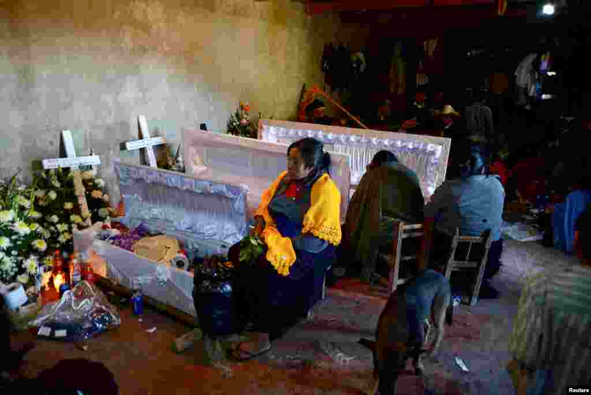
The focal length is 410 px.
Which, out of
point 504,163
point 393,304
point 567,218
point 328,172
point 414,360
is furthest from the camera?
point 504,163

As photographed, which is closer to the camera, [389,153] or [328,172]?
[328,172]

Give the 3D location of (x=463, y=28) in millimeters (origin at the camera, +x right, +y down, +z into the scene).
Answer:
(3904, -3945, 9617)

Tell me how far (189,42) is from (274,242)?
3.92 metres

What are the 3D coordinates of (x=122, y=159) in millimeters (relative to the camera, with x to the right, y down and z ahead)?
(-2134, -472, 5082)

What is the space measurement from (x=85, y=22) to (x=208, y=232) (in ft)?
8.96

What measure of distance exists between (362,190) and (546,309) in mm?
2138

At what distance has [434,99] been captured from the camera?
31.6 feet

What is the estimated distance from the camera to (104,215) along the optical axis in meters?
4.22

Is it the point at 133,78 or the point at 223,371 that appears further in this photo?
the point at 133,78

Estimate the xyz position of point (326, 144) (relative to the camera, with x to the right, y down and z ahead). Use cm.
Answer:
(37, -64, 492)

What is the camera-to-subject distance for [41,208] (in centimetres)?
387

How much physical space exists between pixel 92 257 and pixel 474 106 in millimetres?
5519

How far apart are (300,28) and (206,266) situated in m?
7.02

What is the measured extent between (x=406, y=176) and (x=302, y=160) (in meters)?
1.08

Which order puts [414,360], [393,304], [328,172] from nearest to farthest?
1. [393,304]
2. [414,360]
3. [328,172]

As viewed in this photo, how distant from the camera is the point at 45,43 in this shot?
401 cm

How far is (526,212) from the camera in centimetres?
593

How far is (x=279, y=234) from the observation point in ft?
9.78

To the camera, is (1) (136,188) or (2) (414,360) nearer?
(2) (414,360)

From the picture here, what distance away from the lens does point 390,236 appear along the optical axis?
3.62 metres

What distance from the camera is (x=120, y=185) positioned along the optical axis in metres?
3.80

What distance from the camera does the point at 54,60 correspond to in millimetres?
4129
